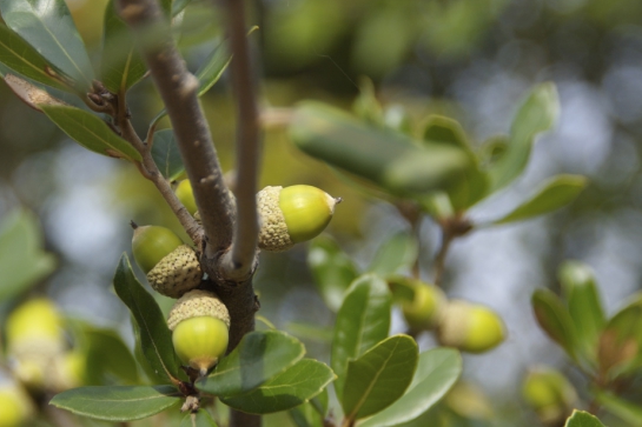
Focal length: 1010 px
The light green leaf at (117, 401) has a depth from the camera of 25 cm.
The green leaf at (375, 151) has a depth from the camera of 17 cm.
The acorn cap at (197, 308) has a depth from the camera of 24 cm.
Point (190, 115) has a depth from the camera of 21 cm.
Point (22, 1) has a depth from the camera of 26 cm.
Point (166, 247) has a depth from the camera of 26 cm.
